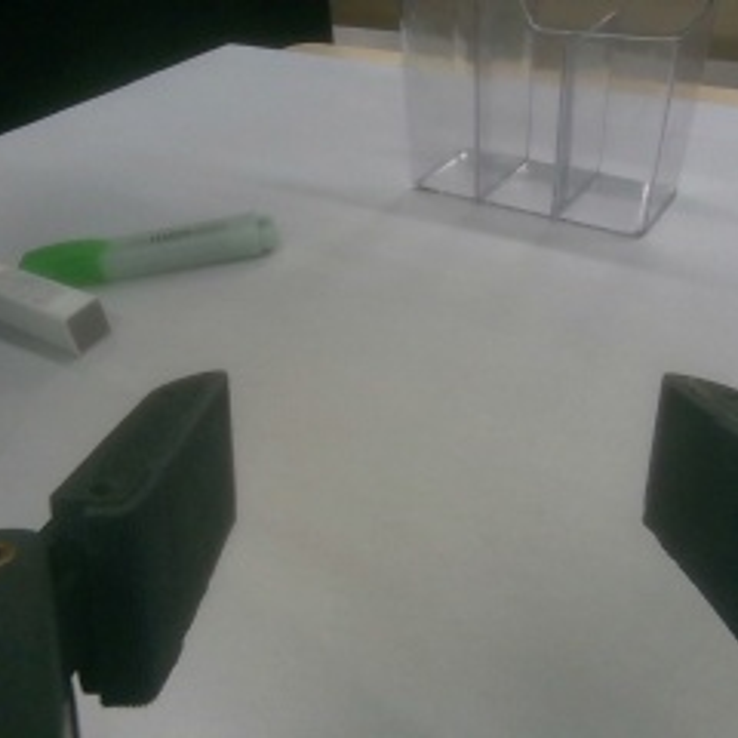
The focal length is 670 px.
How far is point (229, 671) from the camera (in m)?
0.17
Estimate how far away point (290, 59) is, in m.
0.57
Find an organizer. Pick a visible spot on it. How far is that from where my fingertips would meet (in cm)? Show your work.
Where the fingertips would meet: pixel (432, 408), depth ≈ 11.2 cm
Organizer: pixel (551, 84), depth ≈ 28.6 cm
Forward = object depth - fingertip depth = 28.6 - 11.2 = 17.4 cm
Right of the fingertips ≈ 6.5 cm
Down from the fingertips ≈ -12.9 cm
Distance = sqrt(forward^2 + right^2 + down^2) = sqrt(17.4^2 + 6.5^2 + (-12.9)^2) = 22.6 cm
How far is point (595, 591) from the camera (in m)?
0.18
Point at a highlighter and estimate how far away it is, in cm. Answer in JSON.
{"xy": [81, 262], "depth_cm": 31.4}
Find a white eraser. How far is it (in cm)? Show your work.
Position in the image: (44, 309)
Edges: (10, 325), (29, 273)
Size in the image = sqrt((29 - 10)^2 + (325 - 273)^2) = 55 px
True size ≈ 2.3 cm
Distance from the camera = focal length * true size / size in the image = 670 * 2.3 / 55 = 28.0 cm
